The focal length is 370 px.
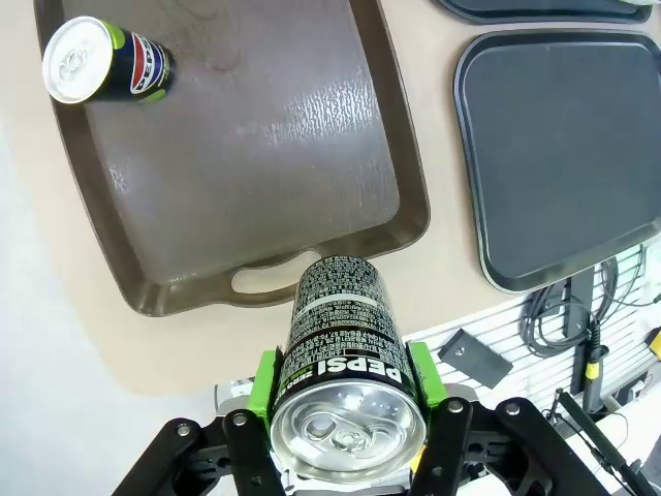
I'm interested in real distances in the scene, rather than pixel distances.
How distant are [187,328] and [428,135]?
297 mm

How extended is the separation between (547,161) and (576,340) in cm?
46.6

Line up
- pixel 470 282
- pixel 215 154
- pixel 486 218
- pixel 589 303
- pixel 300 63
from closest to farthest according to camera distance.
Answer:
pixel 300 63
pixel 215 154
pixel 486 218
pixel 470 282
pixel 589 303

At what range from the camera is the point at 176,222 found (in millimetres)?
317

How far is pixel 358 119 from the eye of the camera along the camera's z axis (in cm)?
30.1

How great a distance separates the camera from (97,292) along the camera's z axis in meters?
0.335

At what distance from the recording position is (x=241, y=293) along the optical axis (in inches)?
12.99

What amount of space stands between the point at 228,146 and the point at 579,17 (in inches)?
15.18

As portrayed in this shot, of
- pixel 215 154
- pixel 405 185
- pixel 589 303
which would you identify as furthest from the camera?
pixel 589 303

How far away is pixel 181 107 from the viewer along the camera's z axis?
28.2 centimetres

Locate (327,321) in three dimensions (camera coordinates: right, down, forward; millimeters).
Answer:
(-1, 29, 158)

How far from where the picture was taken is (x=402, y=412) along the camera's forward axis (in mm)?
120

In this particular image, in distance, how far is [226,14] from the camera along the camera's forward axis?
0.257 m

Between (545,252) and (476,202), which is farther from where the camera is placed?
(545,252)

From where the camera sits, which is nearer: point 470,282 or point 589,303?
point 470,282

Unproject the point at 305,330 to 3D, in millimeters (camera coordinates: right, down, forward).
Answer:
(-11, 33, 161)

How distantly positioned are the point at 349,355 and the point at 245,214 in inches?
8.51

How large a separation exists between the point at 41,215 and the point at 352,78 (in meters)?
0.329

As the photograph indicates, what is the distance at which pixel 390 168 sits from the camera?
12.55 inches

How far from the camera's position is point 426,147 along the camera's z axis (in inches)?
12.45

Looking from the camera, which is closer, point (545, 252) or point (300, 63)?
point (300, 63)

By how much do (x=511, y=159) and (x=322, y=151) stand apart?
0.183 meters

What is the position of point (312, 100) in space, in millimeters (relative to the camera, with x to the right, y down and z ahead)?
(-15, -126, 291)
